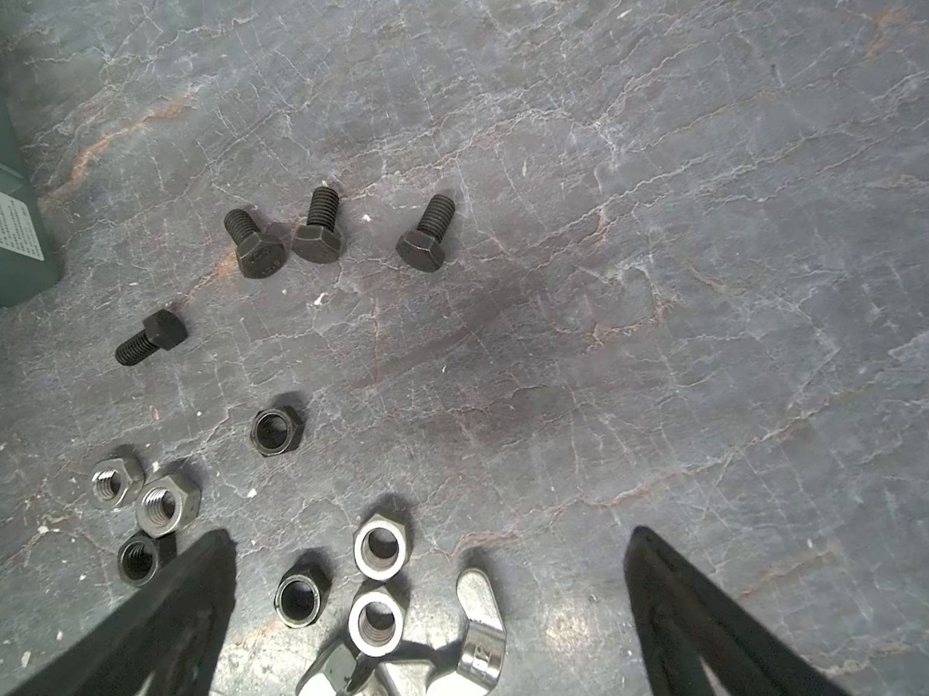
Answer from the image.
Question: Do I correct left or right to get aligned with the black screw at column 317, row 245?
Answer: left

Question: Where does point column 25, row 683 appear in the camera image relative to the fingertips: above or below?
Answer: below

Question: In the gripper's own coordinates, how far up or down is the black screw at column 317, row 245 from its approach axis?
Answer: 0.032 metres up

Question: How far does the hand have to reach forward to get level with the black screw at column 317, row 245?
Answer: about 0.130 metres

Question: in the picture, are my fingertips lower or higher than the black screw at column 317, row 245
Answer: lower

